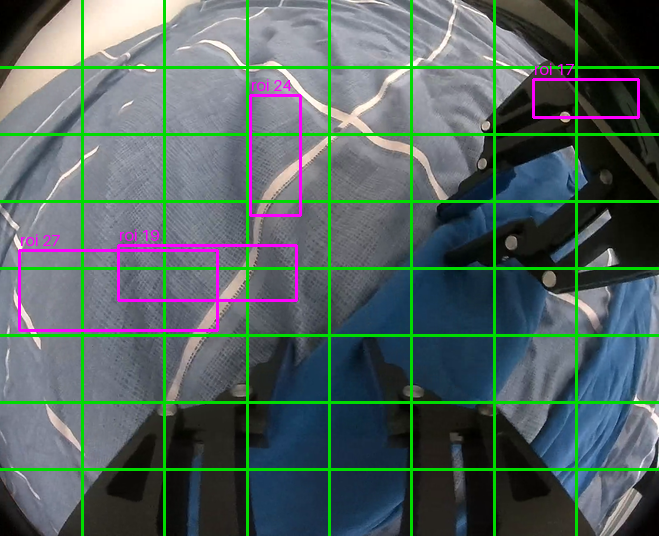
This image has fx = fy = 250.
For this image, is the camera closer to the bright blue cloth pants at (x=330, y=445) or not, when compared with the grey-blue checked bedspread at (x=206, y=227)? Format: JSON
{"answer": true}
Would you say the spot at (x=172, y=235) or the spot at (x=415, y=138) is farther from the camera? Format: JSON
{"answer": "spot at (x=415, y=138)"}
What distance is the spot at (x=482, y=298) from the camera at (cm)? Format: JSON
{"answer_cm": 12.7}
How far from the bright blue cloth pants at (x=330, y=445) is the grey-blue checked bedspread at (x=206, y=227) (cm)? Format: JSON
{"answer_cm": 12.8}
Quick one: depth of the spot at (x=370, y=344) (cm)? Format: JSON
{"answer_cm": 10.4}
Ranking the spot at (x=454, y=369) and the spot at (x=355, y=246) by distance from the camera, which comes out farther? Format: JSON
{"answer": "spot at (x=355, y=246)"}
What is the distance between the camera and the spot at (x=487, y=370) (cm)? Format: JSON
{"answer_cm": 11.4}
